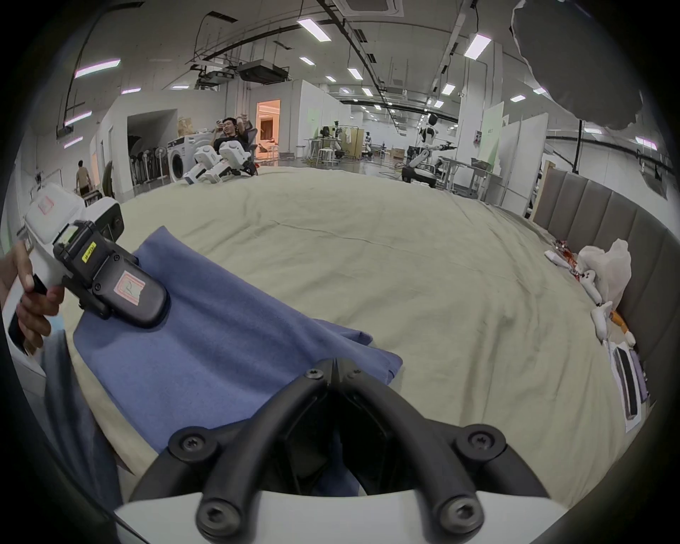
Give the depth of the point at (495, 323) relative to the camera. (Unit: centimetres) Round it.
Roughly 18cm
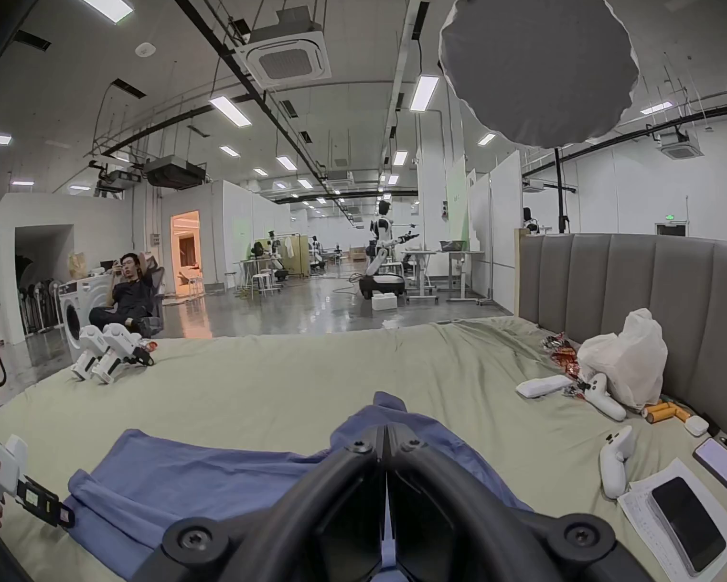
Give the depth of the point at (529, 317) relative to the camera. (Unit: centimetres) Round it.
Roughly 93cm
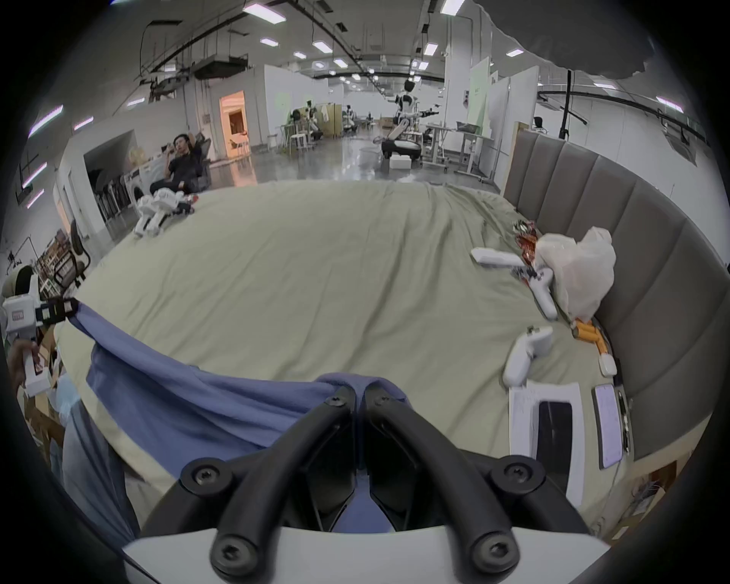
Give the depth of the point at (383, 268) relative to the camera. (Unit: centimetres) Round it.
Roughly 43cm
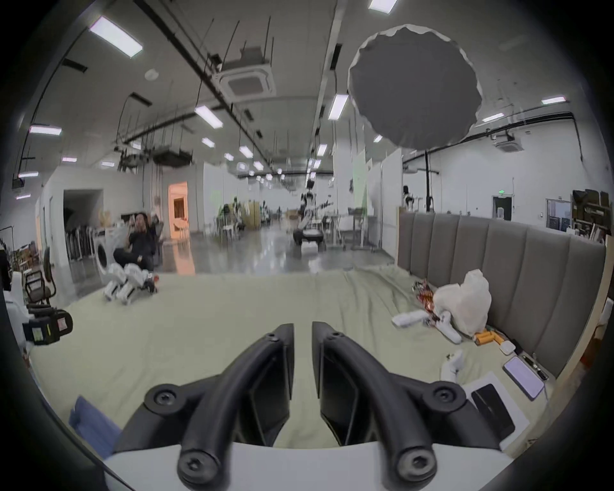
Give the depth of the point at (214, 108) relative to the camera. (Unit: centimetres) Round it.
Roughly 336cm
